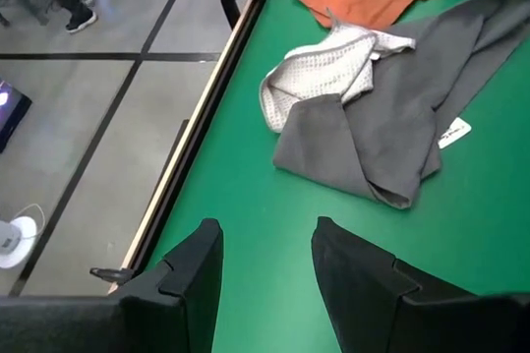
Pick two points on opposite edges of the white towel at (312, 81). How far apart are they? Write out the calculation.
Actual size ≈ 22.0 cm
Edges: (264, 115), (384, 33)
Size in pixels = sqrt((384 - 264)^2 + (115 - 33)^2) = 145 px
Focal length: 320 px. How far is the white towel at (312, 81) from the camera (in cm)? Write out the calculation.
Distance from the camera = focal length * actual size / size in pixels = 320 * 22.0 / 145 = 48.6 cm
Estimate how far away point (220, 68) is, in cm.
59.7
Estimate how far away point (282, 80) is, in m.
0.492
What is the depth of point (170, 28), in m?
2.201
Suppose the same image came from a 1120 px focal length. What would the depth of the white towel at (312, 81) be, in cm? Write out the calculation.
Distance from the camera = focal length * actual size / size in pixels = 1120 * 22.0 / 145 = 169.9 cm
